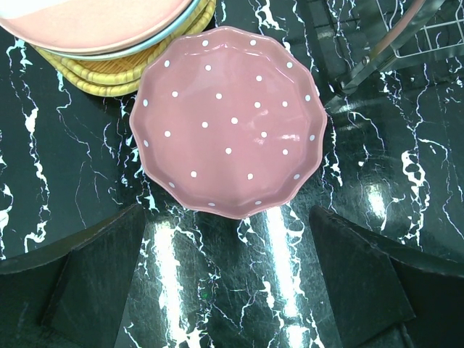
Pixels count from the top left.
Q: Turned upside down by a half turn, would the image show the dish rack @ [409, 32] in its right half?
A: no
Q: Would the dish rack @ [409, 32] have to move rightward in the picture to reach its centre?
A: no
